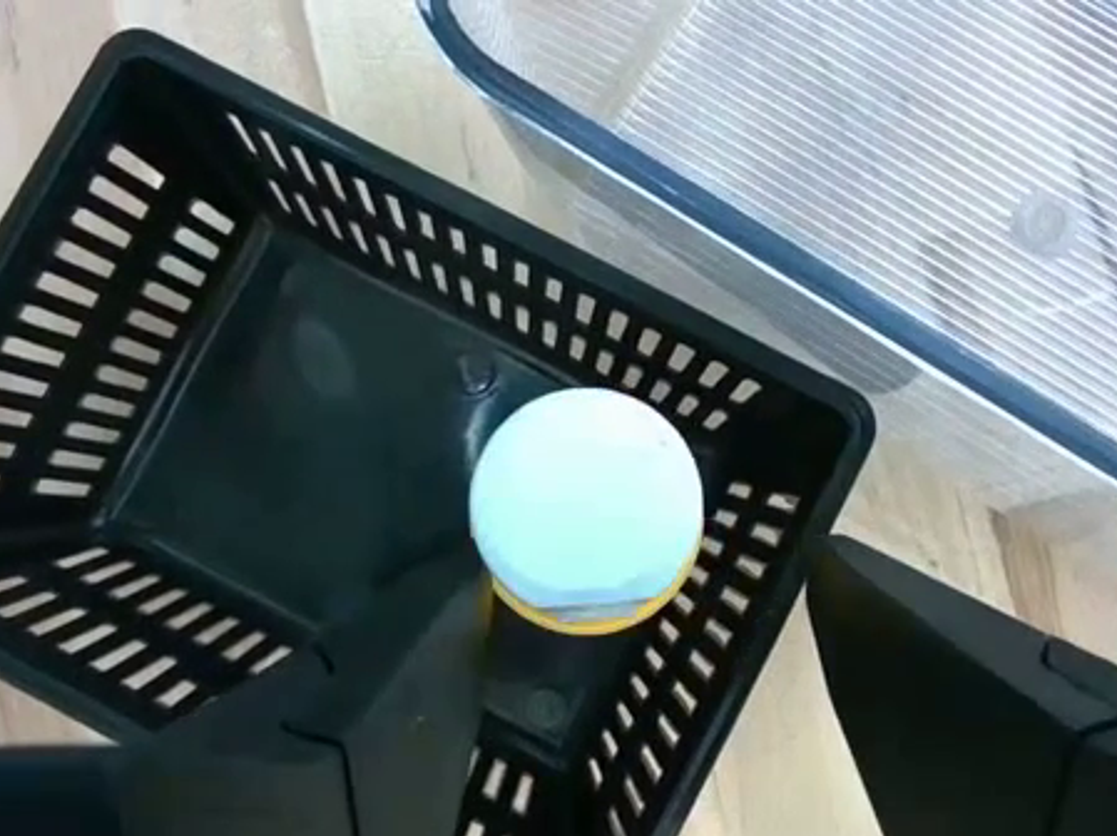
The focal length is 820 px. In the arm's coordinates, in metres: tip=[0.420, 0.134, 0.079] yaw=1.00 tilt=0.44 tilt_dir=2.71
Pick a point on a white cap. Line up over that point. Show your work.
White cap: pixel (585, 498)
Where the gripper would land: (674, 582)
Gap right in the picture ≈ -0.011 m
Gap up in the picture ≈ 0.011 m
Picture right, in the arm's axes = (cos(yaw), sin(yaw)) = (cos(1.00), sin(1.00)) = (0.540, 0.841)
Picture up, in the arm's axes = (-sin(yaw), cos(yaw)) = (-0.841, 0.540)
Move = gap right * picture right + gap up * picture up = -0.011 * (0.540, 0.841) + 0.011 * (-0.841, 0.540) = (-0.015, -0.003) m
New position = tip + move = (0.420, 0.134) + (-0.015, -0.003) = (0.405, 0.131) m
Length of the move = sqrt((-0.015)^2 + (-0.003)^2) = 0.015 m
Lined up before moving (within 0.02 m)? 0.015 < 0.02, so yes
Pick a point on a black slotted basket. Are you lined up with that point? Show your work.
Black slotted basket: pixel (175, 473)
Where the gripper would land: (674, 582)
Gap right in the picture ≈ -0.116 m
Gap up in the picture ≈ 0.018 m
Picture right, in the arm's axes = (cos(yaw), sin(yaw)) = (cos(1.00), sin(1.00)) = (0.540, 0.841)
Picture up, in the arm's axes = (-sin(yaw), cos(yaw)) = (-0.841, 0.540)
Move = gap right * picture right + gap up * picture up = -0.116 * (0.540, 0.841) + 0.018 * (-0.841, 0.540) = (-0.078, -0.088) m
New position = tip + move = (0.420, 0.134) + (-0.078, -0.088) = (0.342, 0.046) m
Length of the move = sqrt((-0.078)^2 + (-0.088)^2) = 0.118 m
Lined up (within 0.02 m)? 0.118 >= 0.02, so no
